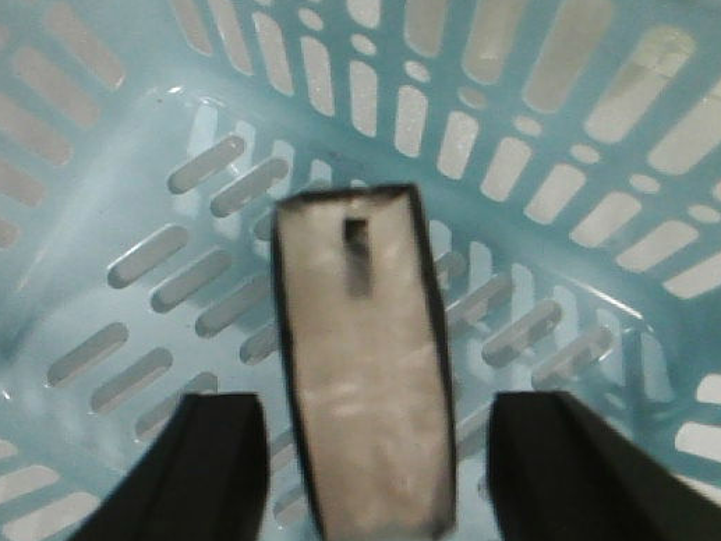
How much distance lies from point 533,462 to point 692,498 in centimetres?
2.0

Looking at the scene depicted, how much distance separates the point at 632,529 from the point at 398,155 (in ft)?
0.706

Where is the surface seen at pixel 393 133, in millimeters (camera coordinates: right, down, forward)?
(13, -53, 264)

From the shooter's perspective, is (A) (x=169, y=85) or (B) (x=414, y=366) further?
(A) (x=169, y=85)

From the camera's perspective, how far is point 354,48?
0.221 meters

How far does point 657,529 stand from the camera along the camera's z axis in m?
0.075

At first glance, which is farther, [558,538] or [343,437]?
[343,437]

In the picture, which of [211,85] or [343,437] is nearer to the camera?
[343,437]

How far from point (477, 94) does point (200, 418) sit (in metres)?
0.144

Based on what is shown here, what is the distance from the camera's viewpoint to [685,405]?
260 millimetres

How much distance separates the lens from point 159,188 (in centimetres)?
30.0

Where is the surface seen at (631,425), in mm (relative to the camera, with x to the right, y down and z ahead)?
(108, 62, 276)

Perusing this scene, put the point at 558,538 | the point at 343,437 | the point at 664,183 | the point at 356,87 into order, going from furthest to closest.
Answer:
1. the point at 356,87
2. the point at 664,183
3. the point at 343,437
4. the point at 558,538

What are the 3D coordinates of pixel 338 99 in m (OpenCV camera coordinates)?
(-0.009, -0.065, 0.262)

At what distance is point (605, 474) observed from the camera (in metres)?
0.087

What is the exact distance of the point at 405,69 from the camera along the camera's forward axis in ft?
0.710

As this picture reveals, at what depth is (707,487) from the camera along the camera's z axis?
8.82 inches

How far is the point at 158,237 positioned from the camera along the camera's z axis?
0.295 m

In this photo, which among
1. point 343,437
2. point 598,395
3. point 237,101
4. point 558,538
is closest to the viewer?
point 558,538

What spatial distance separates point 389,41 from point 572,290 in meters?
0.136

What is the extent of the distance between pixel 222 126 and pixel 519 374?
0.547 feet

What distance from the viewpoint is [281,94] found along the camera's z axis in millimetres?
286

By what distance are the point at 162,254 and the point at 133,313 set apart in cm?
2.7
